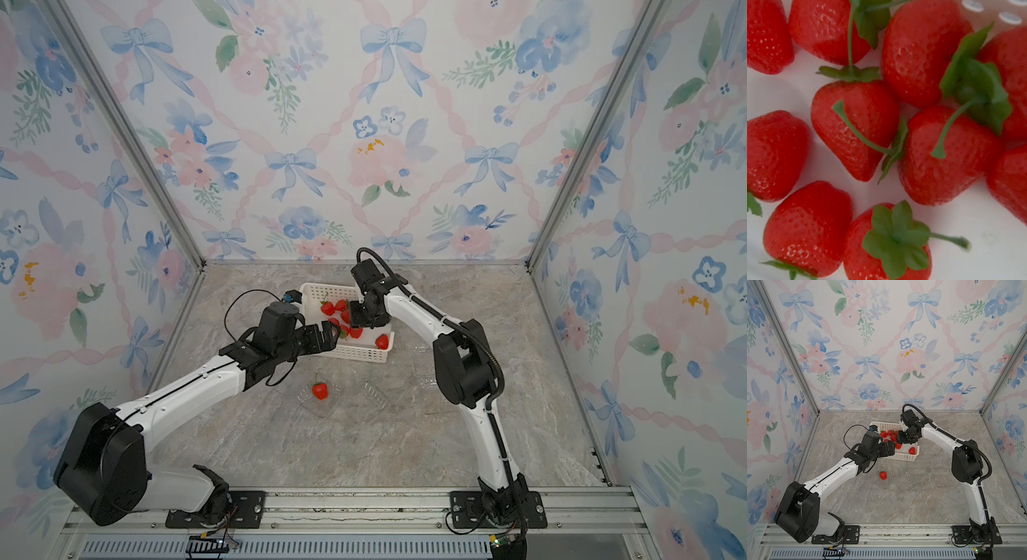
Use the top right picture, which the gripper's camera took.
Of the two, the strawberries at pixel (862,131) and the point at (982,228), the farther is the point at (982,228).
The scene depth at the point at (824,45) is 13.7 cm.
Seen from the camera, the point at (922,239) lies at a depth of 12.7 cm.
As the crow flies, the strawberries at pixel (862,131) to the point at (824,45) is 4.0 cm.
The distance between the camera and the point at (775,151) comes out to 14.4 cm.
